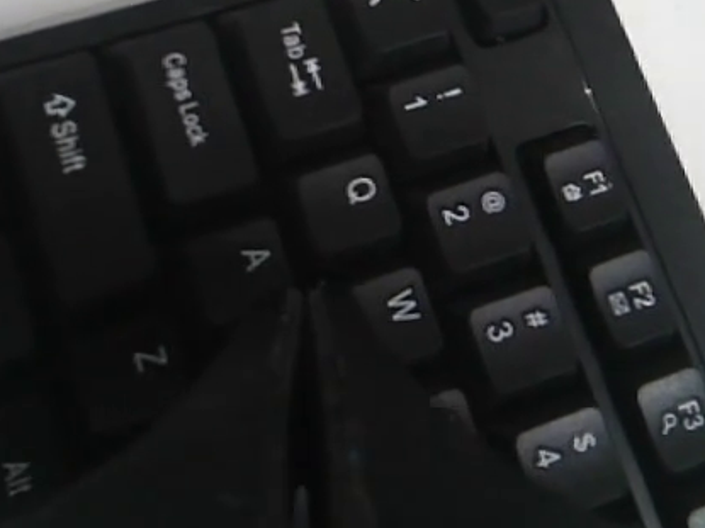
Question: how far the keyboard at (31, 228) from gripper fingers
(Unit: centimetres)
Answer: 4.6 cm.

